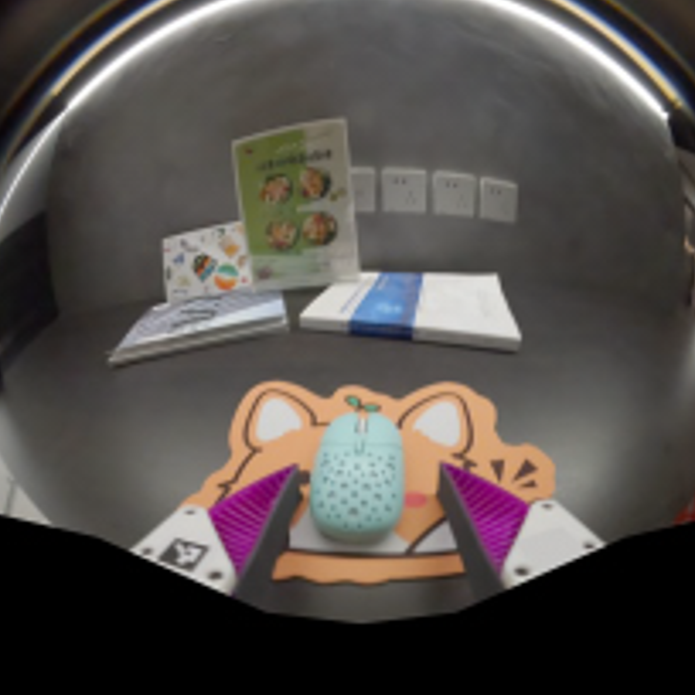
Q: Estimate how far pixel 386,134 lies from pixel 233,328 in the physical scene. I need it in meters.
A: About 0.462 m.
Q: Estimate how far pixel 424,236 lies from pixel 379,165 in the physical scene. I need it in meters.
A: About 0.174 m.
Q: Estimate how far pixel 137,407 lies from pixel 437,587 in the physical scene. I need it in meters.
A: About 0.341 m.
Q: Checking: how far is pixel 137,407 from my camera right now in meters?
A: About 0.277 m.
Q: Which object lies further away from the lens, pixel 437,587 or pixel 424,236?
A: Pixel 424,236.
Q: Give the range difference of pixel 379,165 relative to pixel 233,328. I need it in meters.
A: About 0.100 m.
Q: quick q: pixel 281,253 under 0.9 m from the cam? Answer yes or no.
A: Yes.
